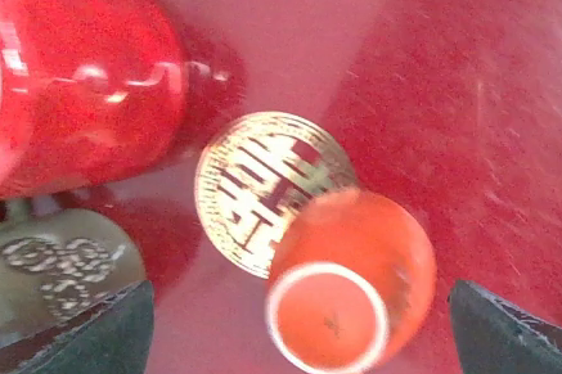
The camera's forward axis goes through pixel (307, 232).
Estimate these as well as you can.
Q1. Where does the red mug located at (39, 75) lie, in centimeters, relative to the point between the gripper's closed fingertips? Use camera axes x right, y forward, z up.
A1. (-7.3, -1.1, 6.1)

